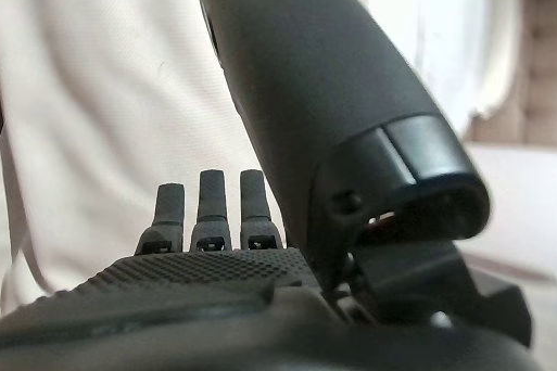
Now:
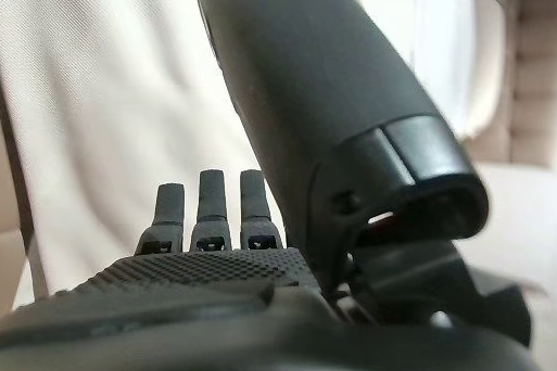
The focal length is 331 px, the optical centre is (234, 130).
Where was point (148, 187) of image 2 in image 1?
[126, 58]
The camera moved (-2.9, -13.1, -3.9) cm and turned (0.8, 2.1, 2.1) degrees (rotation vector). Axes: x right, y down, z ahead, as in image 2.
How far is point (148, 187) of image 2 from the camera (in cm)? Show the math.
Same point in image 1: (126, 58)
Lens distortion: small
Corrected for the turn = (126, 58) rotated by (-0.8, -2.1, -2.1) degrees = (110, 66)
Parallax in y = 66 - 187 = -121 px
Pixels from centre = 66 - 130 = -64 px
Depth = (focal length * move down - pixels from centre * move ahead) / parallax = (331 * (-13.1) - (-64) * (-3.9)) / (-121) = (-4336.1 - 249.6) / (-121) = -4585.7 / (-121) = 37.9 cm
